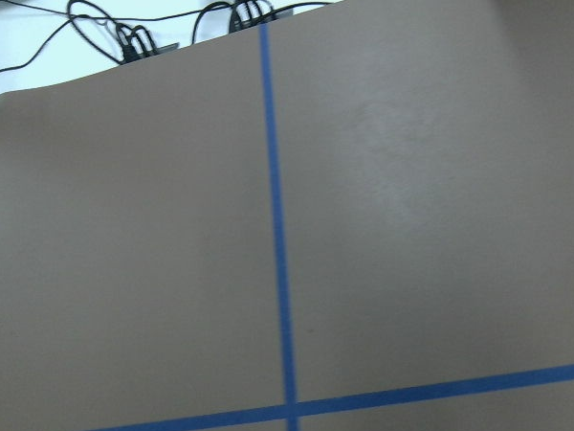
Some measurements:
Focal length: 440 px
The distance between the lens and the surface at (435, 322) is 35 cm.
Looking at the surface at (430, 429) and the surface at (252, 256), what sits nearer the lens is the surface at (430, 429).
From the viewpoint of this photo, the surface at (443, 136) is 41 cm away.
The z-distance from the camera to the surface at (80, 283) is 37 cm.
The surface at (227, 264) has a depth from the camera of 37 cm.
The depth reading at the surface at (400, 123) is 42 cm.
